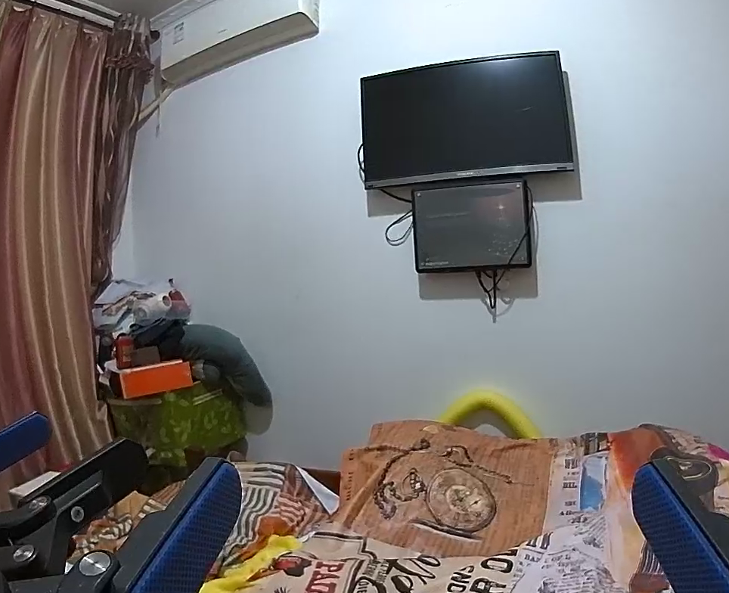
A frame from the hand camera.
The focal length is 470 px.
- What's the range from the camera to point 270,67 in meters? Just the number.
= 1.89
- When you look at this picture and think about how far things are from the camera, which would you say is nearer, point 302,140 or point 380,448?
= point 380,448
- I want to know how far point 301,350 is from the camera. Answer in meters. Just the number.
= 1.89
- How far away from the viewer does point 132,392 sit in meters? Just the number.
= 1.55
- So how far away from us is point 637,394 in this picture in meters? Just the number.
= 1.39
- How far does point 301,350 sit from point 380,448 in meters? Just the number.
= 1.07
